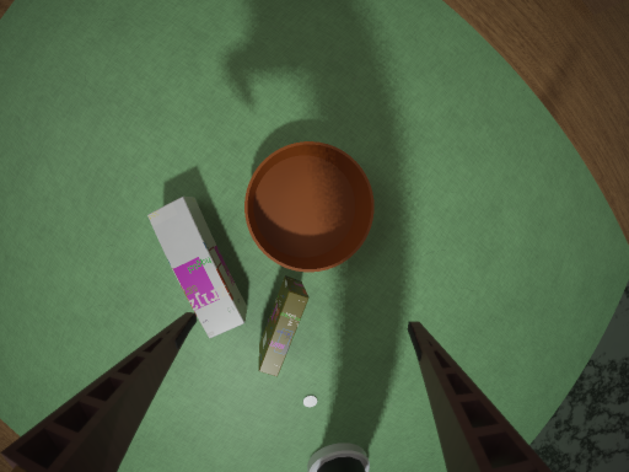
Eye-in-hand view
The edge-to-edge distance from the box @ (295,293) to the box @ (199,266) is 1.1 inches.
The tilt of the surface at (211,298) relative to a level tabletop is 0 deg.
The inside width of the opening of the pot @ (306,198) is 4.7 inches.
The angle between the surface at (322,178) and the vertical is 90 deg.
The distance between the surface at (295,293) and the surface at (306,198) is 4.2 inches.
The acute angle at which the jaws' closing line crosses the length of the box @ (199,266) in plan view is 65 deg.
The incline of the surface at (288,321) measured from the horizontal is 0 deg.
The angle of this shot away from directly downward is 10 deg.
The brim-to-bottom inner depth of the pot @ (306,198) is 1.8 inches.
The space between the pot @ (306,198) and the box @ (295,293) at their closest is 0.7 inches.
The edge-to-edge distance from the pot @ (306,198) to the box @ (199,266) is 1.7 inches.
